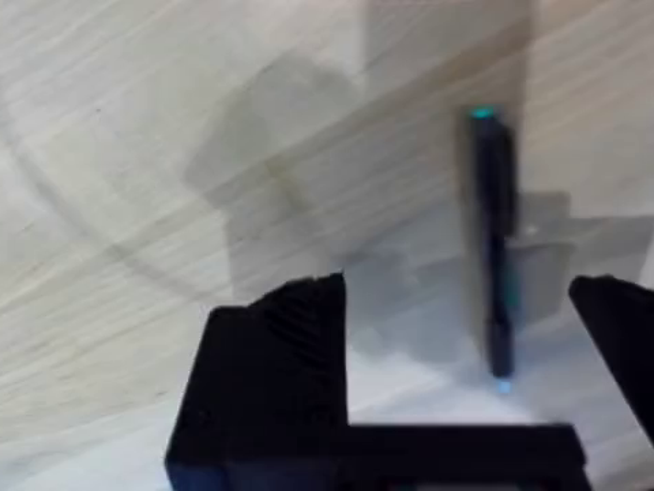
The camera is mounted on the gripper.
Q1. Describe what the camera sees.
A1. A dark, slim, pen-like object with small teal or blue spots lies on a pale wood-grain surface. Black gripper parts come in from the bottom and the right edge. The picture is somewhat blurry, and several soft shadows fall across the surface.

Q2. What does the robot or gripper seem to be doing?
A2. It seems to be lining up to pick up a slim object from the surface below.

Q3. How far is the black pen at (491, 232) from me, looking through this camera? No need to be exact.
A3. 199 mm.

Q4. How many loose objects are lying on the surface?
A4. There is one.

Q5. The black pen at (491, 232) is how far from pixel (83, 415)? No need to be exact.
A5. 224 mm.

